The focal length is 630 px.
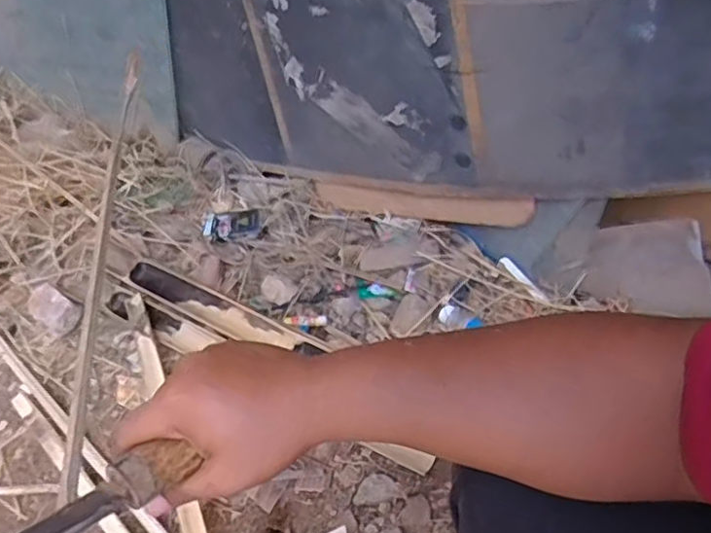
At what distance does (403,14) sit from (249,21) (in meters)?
0.345

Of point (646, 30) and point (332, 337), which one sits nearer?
point (646, 30)

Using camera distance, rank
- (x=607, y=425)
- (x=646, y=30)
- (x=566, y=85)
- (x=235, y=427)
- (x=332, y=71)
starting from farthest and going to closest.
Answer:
(x=332, y=71) > (x=566, y=85) > (x=646, y=30) > (x=235, y=427) > (x=607, y=425)

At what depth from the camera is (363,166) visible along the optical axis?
45.20 inches

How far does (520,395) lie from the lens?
0.345 meters

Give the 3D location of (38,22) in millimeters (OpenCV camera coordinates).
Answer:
(-670, -516, 1457)

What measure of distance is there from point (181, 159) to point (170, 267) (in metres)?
0.319

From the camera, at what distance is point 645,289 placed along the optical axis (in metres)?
1.003

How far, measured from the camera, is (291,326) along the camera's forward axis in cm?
109.7

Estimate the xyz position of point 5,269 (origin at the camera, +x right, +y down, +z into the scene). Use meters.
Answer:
(-0.660, 0.012, 1.266)

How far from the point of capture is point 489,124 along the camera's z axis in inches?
36.83

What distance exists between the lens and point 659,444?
33.1 centimetres

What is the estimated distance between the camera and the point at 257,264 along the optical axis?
116.6 centimetres

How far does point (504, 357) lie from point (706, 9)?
661 millimetres

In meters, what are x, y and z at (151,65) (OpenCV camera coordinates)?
(-0.414, -0.410, 1.376)

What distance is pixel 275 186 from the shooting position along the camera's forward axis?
1300 millimetres

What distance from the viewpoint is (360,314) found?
3.559 feet

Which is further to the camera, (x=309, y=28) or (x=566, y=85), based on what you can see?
(x=309, y=28)

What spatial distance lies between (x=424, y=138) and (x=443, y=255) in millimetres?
205

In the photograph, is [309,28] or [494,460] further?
[309,28]

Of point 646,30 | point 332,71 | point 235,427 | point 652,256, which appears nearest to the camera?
point 235,427

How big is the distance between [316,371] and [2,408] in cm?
94.7

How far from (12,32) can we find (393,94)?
974 millimetres
